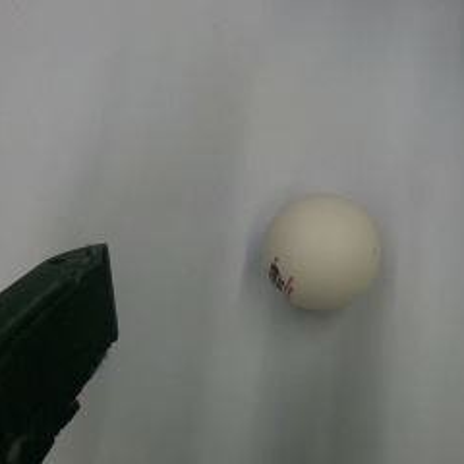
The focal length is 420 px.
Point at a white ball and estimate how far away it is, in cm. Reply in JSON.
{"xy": [323, 248], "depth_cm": 13.3}
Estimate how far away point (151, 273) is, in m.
0.180
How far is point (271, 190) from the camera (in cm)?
18.1
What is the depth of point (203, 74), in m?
0.198
